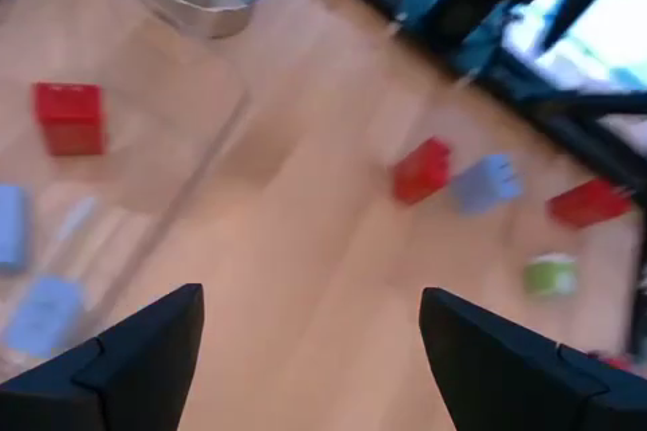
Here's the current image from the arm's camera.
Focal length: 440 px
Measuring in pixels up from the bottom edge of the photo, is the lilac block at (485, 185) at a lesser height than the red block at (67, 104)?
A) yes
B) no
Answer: A
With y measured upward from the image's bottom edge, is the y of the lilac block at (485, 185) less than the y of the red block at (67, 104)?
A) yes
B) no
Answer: A
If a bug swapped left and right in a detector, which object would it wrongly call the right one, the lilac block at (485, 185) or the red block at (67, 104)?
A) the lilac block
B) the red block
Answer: B
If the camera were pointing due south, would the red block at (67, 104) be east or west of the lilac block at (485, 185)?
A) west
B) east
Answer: B
